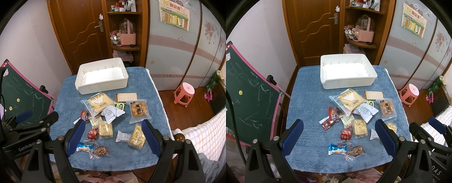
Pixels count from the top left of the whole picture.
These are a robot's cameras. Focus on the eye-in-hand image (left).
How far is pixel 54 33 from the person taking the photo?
898 mm

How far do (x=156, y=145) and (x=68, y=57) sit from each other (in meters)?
1.790

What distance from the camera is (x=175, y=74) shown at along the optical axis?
0.986 m

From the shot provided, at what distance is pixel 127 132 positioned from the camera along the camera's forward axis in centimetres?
36.7

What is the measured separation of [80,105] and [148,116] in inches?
14.61

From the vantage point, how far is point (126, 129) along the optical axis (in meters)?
0.373

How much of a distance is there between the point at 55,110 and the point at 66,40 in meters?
1.303

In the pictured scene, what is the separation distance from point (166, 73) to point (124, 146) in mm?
1087

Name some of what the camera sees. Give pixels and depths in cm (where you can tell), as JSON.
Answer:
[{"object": "blue-white candy", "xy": [84, 146], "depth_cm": 33.5}, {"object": "white pouch", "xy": [112, 113], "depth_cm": 36.2}, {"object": "blue-clothed table", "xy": [67, 98], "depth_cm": 52.0}, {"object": "large yellow bag", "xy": [99, 103], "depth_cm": 42.2}, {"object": "brown box", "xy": [126, 97], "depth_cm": 46.6}, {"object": "clear biscuit pack", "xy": [140, 110]}]

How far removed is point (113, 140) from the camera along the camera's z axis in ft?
1.148

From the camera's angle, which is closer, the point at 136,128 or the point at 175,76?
the point at 136,128

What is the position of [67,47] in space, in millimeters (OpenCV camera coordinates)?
(-824, -891, 1203)

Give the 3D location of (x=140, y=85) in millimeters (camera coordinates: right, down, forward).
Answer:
(175, -75, 522)

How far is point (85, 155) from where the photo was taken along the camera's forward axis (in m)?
0.314

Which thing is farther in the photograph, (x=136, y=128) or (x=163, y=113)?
(x=163, y=113)

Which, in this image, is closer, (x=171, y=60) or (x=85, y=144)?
(x=85, y=144)

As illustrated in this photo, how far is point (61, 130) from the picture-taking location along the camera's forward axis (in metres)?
0.393

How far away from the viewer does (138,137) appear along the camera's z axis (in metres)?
0.302
